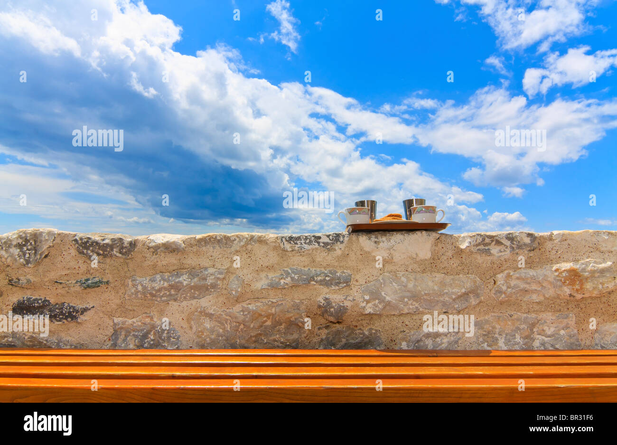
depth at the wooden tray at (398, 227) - 1.28 metres
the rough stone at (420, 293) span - 0.37 metres
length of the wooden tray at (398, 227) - 0.32 metres
